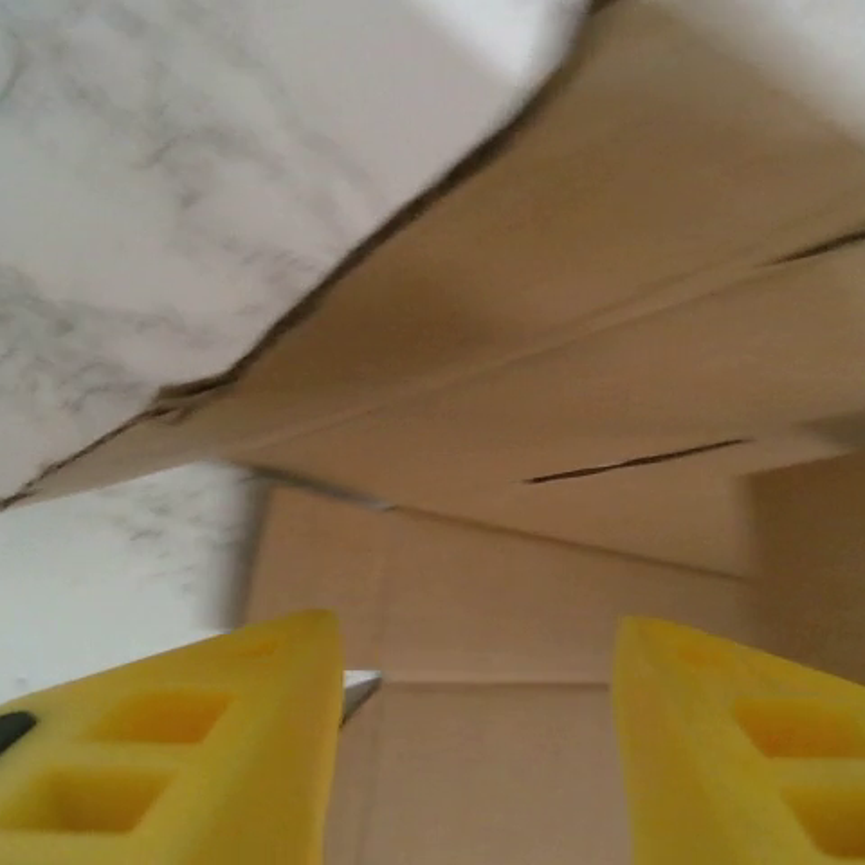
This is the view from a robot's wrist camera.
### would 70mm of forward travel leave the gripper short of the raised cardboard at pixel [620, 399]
No

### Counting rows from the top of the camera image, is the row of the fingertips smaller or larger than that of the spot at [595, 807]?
Smaller

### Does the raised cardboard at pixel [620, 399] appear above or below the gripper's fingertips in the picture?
Above

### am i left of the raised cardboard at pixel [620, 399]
Yes

